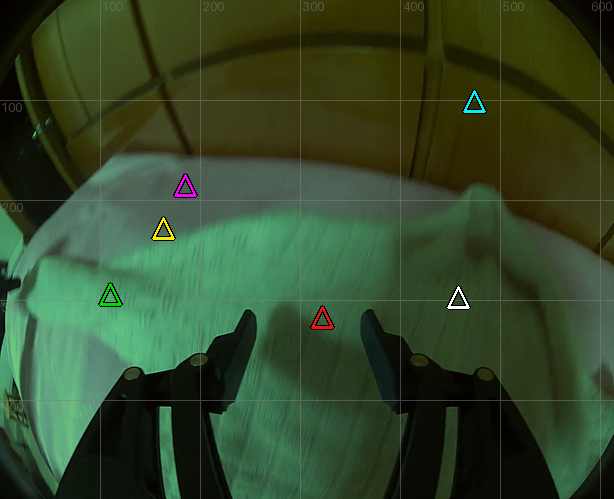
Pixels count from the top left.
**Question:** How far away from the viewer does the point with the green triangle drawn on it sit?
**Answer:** approx. 15.6 cm

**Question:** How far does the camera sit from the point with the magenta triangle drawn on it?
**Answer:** approx. 25.0 cm

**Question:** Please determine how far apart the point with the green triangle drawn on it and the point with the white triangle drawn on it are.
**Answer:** approx. 27.8 cm

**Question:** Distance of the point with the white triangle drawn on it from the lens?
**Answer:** approx. 13.1 cm

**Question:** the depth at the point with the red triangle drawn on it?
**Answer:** approx. 13.6 cm

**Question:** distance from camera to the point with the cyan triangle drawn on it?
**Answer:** approx. 14.6 cm

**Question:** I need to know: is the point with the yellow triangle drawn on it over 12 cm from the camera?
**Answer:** yep

